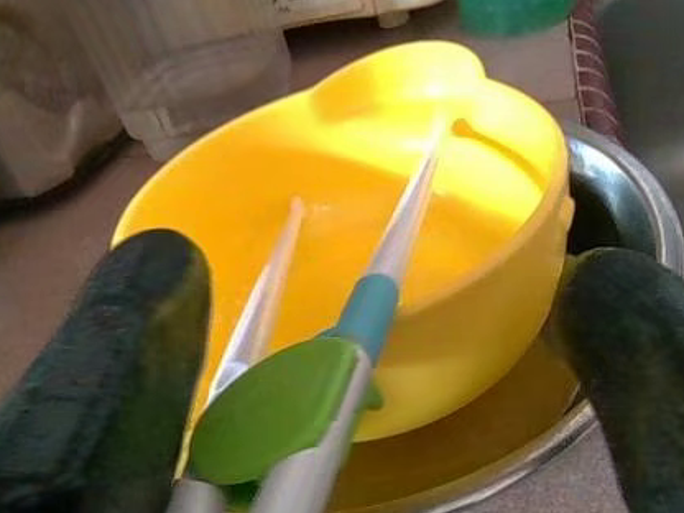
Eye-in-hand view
Between the shallow steel dish @ <622, 198> and the spot at <487, 436>, the distance is 3.1 inches.
Of the shallow steel dish @ <622, 198> and the spot at <275, 415>, the camera is closer to the spot at <275, 415>.
The spot at <487, 436> has a depth from the camera of 5.3 inches.
The distance between the lens and the spot at <245, 0> is 12.2 inches.
The distance from the camera to the spot at <651, 500> is 3.0 inches.
The spot at <605, 189> appears at a camera distance of 7.0 inches.
The depth of the spot at <84, 502> is 2.3 inches.
In camera coordinates, the spot at <132, 308> has a depth of 3.1 inches.
